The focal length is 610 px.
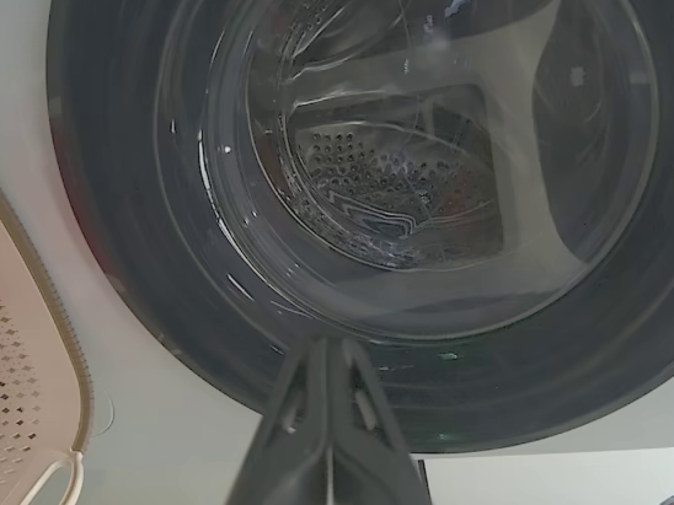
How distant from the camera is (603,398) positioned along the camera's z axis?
14.33 inches

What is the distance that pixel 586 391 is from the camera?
366 mm

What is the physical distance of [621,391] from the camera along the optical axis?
362 mm

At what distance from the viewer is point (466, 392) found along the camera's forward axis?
387 mm
